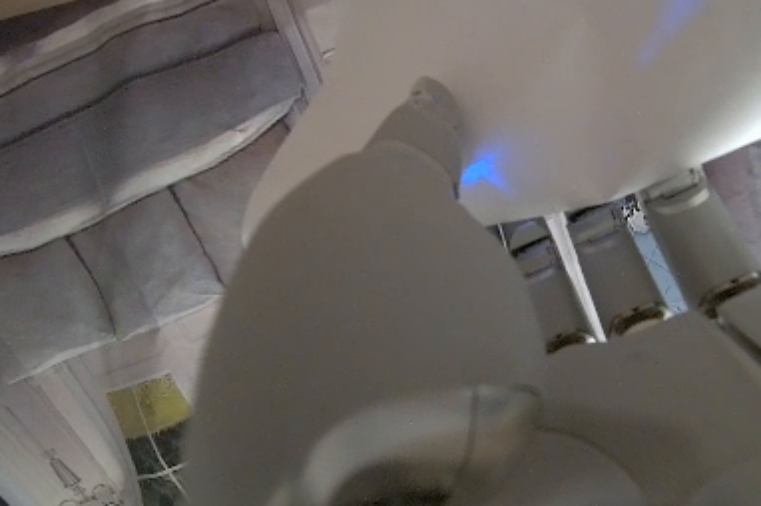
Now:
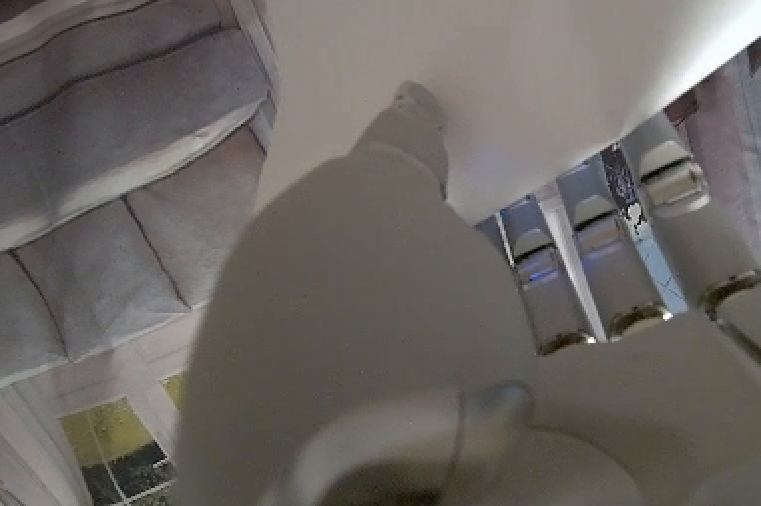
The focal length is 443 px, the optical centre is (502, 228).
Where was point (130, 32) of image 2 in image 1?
[178, 35]
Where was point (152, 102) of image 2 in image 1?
[197, 99]
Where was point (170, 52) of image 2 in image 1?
[214, 53]
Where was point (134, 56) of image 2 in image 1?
[181, 57]
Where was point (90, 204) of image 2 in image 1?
[140, 193]
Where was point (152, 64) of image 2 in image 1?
[197, 65]
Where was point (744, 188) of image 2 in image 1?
[749, 181]
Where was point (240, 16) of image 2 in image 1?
[277, 20]
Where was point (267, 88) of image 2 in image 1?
[301, 86]
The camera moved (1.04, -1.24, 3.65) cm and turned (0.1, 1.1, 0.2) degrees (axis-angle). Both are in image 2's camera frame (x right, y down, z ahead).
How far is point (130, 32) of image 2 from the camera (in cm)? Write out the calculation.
Match in image 1: (178, 35)
Lens distortion: small, but non-square pixels can throw off triangulation
Depth ≈ 50.3 cm
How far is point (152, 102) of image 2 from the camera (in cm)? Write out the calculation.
Match in image 1: (197, 99)
Lens distortion: small, but non-square pixels can throw off triangulation
Depth ≈ 51.5 cm
